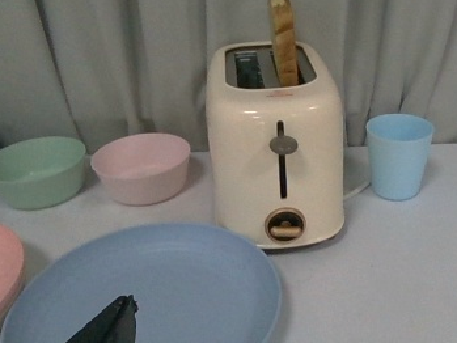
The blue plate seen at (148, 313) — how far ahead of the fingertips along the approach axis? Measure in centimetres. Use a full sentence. Along the gripper's pointing direction, the blue plate seen at (148, 313) lies ahead of the fingertips by 26.5 centimetres.
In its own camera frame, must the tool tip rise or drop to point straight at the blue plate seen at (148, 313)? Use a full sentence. Aiming the end effector at the blue plate seen at (148, 313) requires, in the camera image, a move down.
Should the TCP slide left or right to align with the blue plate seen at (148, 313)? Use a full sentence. To bring the tool in line with the blue plate seen at (148, 313), nudge it left.
